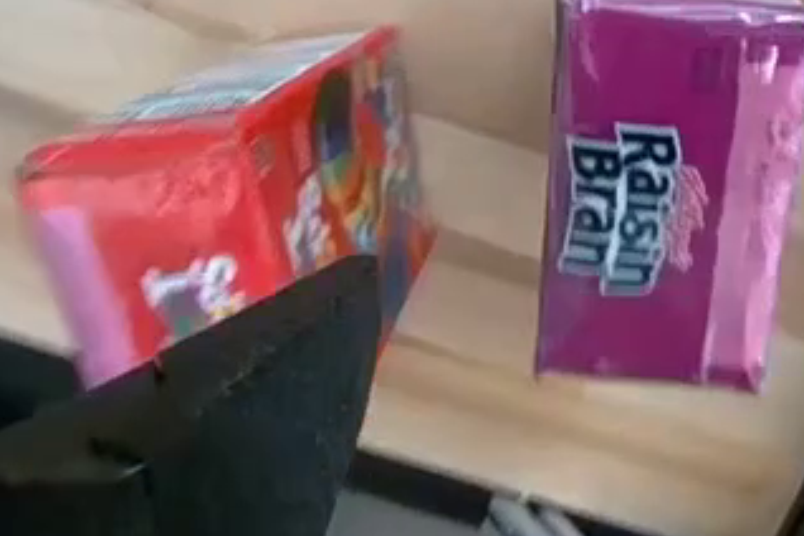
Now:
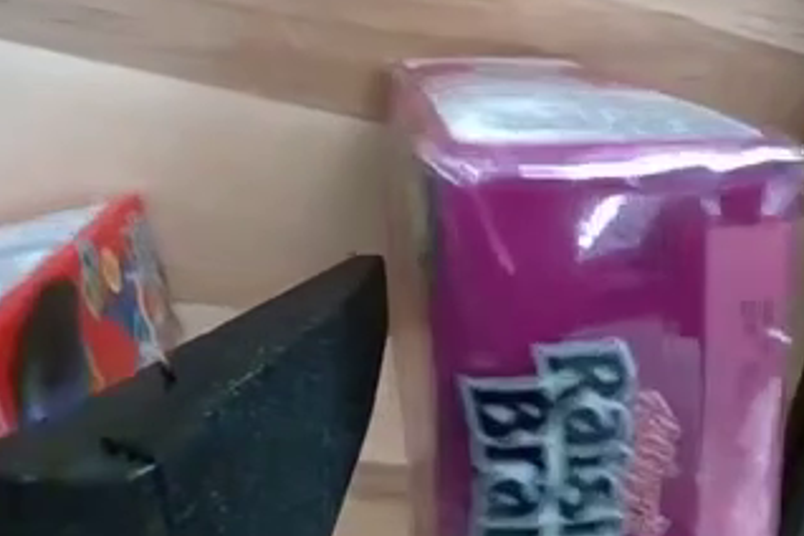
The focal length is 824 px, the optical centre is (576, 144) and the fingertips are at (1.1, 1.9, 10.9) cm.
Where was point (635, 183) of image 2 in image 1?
[690, 22]
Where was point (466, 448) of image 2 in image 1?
[571, 186]
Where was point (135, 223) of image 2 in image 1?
[391, 46]
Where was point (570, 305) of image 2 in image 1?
[641, 99]
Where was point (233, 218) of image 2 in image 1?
[459, 55]
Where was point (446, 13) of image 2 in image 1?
out of view
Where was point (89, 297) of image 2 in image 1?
[357, 87]
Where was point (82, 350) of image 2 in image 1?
[350, 120]
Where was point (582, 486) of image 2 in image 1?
[637, 222]
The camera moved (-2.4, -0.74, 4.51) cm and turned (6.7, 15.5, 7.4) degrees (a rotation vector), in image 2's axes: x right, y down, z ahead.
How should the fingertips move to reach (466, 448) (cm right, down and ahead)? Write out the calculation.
Match in image 1: (571, 186)
Lens distortion: small
With the camera's turn undone = (571, 186) rotated by (-6.7, -15.5, -7.4) degrees = (353, 303)
Disparity in y = 303 - 448 = -145 px
Pixels from centre = 303 - 144 = 159 px
Depth = (focal length * move down - pixels from centre * move ahead) / disparity = (824 * (-0.74) - 159 * 4.51) / (-145) = (-609.76 - 717.09) / (-145) = -1326.85 / (-145) = 9.2 cm
Right of the camera = (x - centre x) * depth / focal length = (466 - 576) * 9.2 / 824 = -1.2 cm
Down from the camera = (y - centre y) * depth / focal length = (448 - 144) * 9.2 / 824 = 3.4 cm
From the fingertips = (right, down, depth) - fingertips = (-1.2, 3.4, 9.2) - (1.1, 1.9, 10.9) = (-2.3, 1.5, -1.7) cm
Between the fingers? maybe
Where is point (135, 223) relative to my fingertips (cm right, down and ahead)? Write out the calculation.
Match in image 1: (391, 46)
Lens distortion: small
With the camera's turn undone = (391, 46) rotated by (-6.7, -15.5, -7.4) degrees = (131, 180)
Disparity in y = 180 - 223 = -43 px
Pixels from centre = 180 - 144 = 36 px
Depth = (focal length * move down - pixels from centre * move ahead) / disparity = (824 * (-0.74) - 36 * 4.51) / (-43) = (-609.76 - 162.36) / (-43) = -772.12 / (-43) = 18.0 cm
Right of the camera = (x - centre x) * depth / focal length = (135 - 576) * 18.0 / 824 = -9.6 cm
Down from the camera = (y - centre y) * depth / focal length = (223 - 144) * 18.0 / 824 = 1.7 cm
From the fingertips = (right, down, depth) - fingertips = (-9.6, 1.7, 18.0) - (1.1, 1.9, 10.9) = (-10.7, -0.2, 7.1) cm
Between the fingers? no
